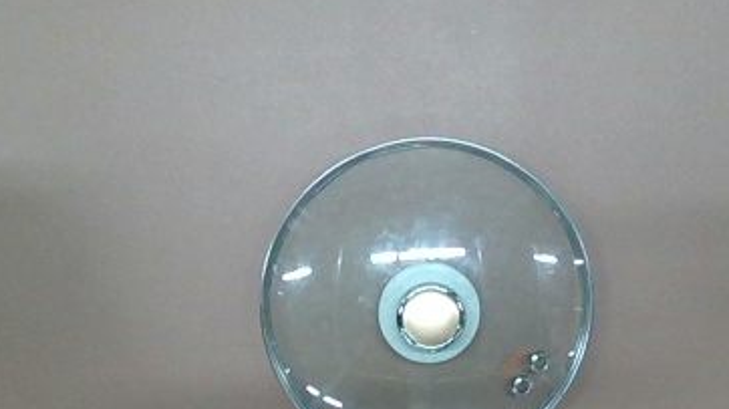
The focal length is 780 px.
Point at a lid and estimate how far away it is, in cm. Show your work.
Position in the image: (429, 293)
Edges: (262, 303), (591, 303)
Size in the image = 591 - 262 = 329 px
True size ≈ 23.7 cm
Distance = focal length * true size / size in the image = 780 * 23.7 / 329 = 56.2 cm
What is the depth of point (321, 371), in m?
0.573
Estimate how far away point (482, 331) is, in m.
0.567
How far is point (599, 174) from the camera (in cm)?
55.2
